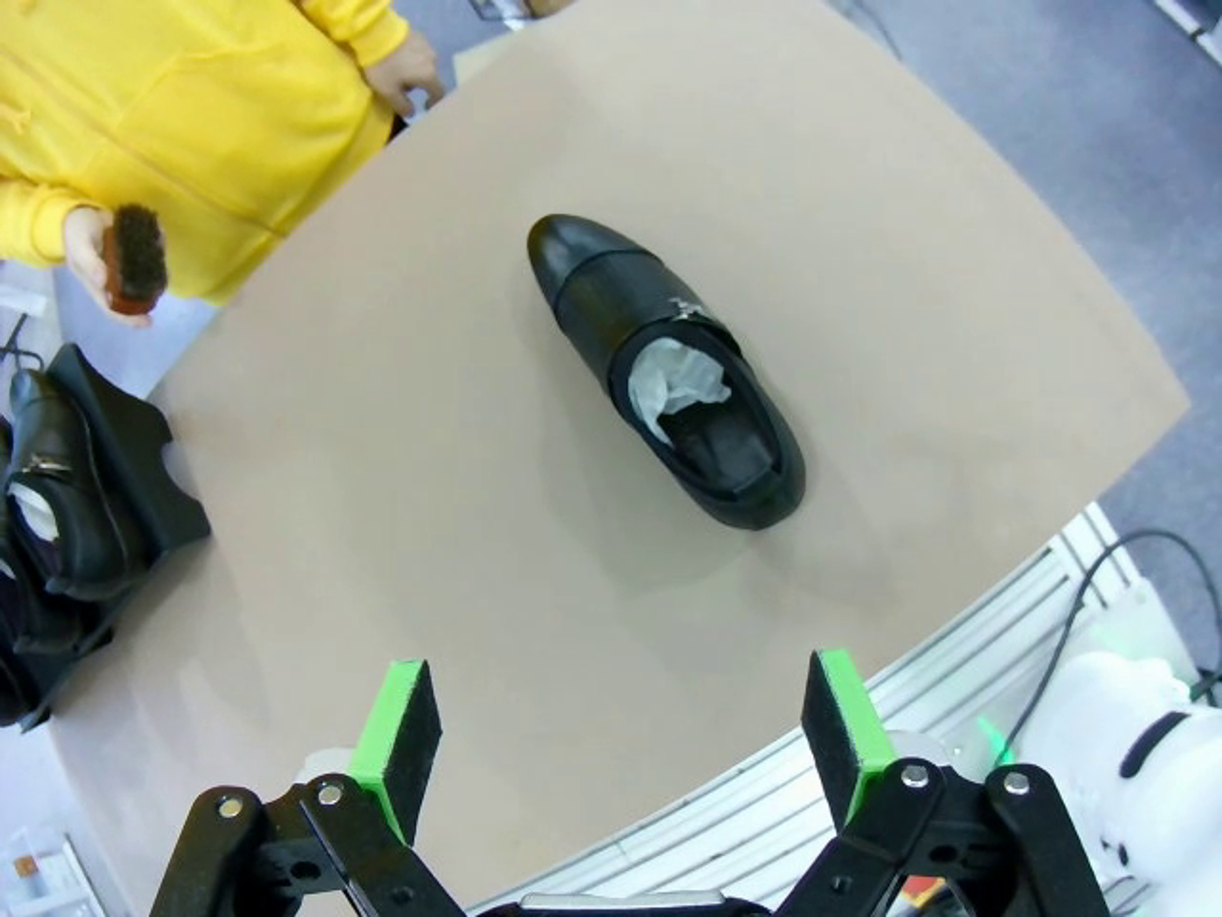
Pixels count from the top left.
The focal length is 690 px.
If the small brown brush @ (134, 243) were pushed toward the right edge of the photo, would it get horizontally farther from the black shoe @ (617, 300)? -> no
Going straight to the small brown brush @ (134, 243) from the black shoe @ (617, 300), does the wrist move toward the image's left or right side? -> left
